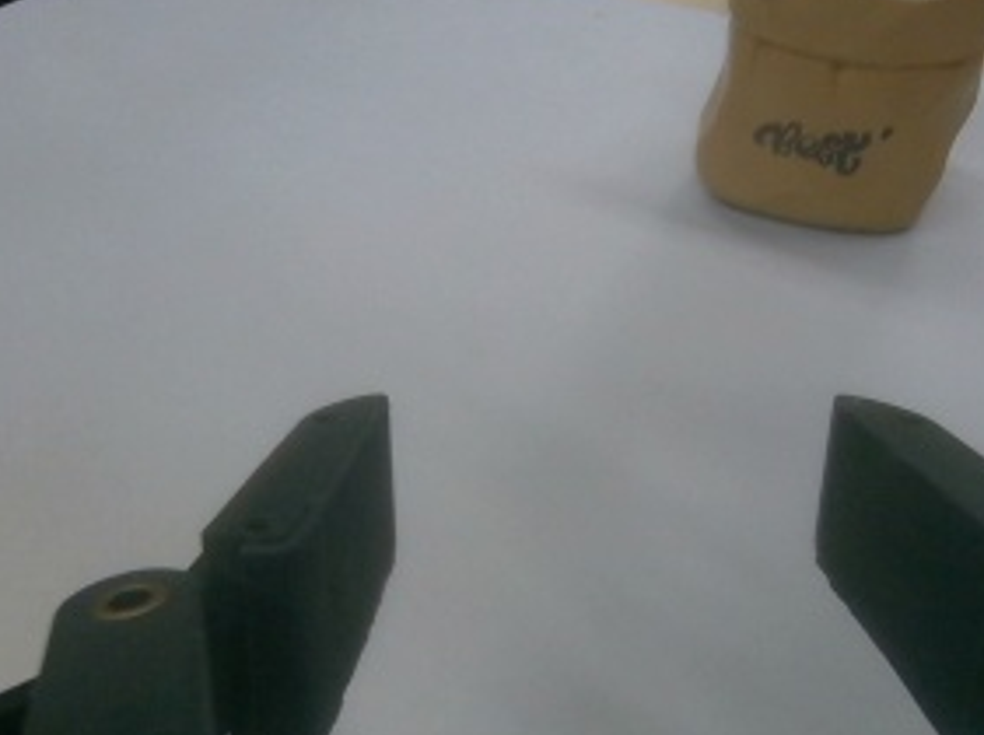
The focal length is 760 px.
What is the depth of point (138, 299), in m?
0.266
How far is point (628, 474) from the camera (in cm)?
20.3
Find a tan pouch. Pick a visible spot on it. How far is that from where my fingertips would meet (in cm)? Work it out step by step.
Where the fingertips would meet: at (601, 439), depth ≈ 11.2 cm
Tan pouch: at (849, 110), depth ≈ 21.5 cm
Ahead = object depth - fingertip depth = 21.5 - 11.2 = 10.3 cm
Right of the fingertips ≈ 7.8 cm
Down from the fingertips ≈ -8.7 cm
Straight-line distance = √(ahead² + right² + down²) = √(10.3² + 7.8² + (-8.7)²) = 15.6 cm
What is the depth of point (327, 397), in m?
0.230
